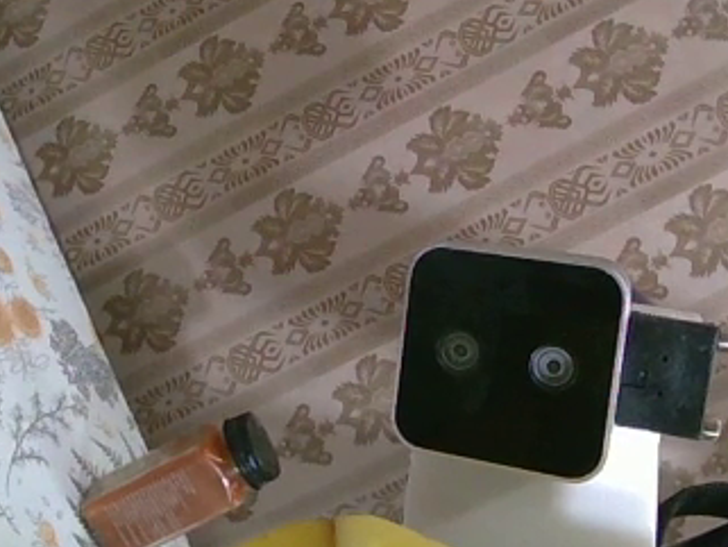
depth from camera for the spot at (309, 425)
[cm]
It's roughly 66.4 cm from the lens.

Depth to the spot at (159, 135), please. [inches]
That's 27.5 in.

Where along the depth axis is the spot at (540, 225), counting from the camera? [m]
Around 0.656 m.

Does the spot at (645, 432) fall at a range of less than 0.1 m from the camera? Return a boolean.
false

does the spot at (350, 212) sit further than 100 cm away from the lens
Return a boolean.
false

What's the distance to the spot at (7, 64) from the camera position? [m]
Close to 0.721 m.

